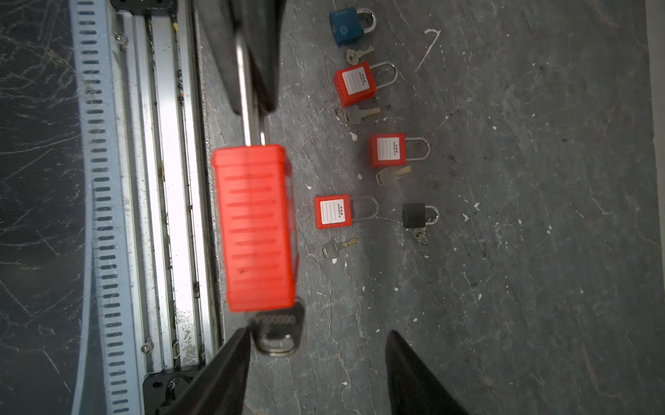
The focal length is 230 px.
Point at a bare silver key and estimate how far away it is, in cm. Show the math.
Position in the image: (389, 175)
Opposite edges: (377, 181), (409, 166)
Apparent span = √((409 - 377)² + (181 - 166)²) = 35 px
Real span ≈ 5.0 cm
Distance from the camera = focal length · real span / apparent span = 230 · 5.0 / 35 = 32.9 cm
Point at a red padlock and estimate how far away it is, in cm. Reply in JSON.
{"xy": [356, 87], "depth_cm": 30.1}
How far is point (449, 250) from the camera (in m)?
0.34
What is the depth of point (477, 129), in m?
0.34
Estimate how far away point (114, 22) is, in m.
0.28
